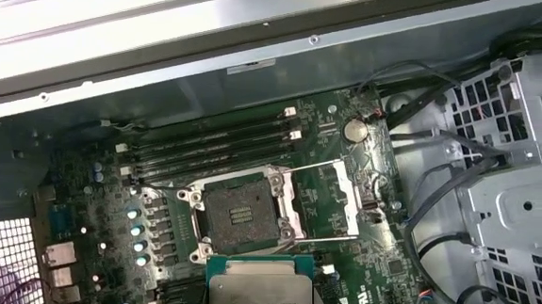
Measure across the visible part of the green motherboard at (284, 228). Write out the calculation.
Real size ~ 28.3 cm
Edges: (77, 261), (405, 209)
Size in pixels = sqrt((405 - 77)**2 + (261 - 209)**2) = 332 px
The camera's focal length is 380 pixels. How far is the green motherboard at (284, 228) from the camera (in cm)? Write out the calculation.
Distance = focal length * real size / size in pixels = 380 * 28.3 / 332 = 32.4 cm
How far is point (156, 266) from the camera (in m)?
0.32
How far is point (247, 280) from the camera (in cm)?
15.4
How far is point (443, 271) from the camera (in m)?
0.33
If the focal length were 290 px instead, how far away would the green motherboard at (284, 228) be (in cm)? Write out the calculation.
Distance = focal length * real size / size in pixels = 290 * 28.3 / 332 = 24.7 cm
